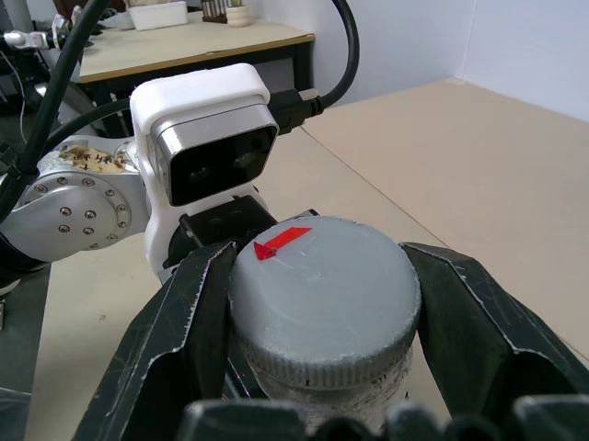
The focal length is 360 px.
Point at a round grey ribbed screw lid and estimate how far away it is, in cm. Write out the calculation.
Location: (326, 310)
Edges: (230, 303), (420, 303)
Apparent size = 420 - 230 = 190 px
True size ≈ 4.4 cm
Distance from the camera = focal length * true size / apparent size = 360 * 4.4 / 190 = 8.3 cm
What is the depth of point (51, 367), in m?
0.290
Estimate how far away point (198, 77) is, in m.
0.125
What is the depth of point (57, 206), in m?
0.192
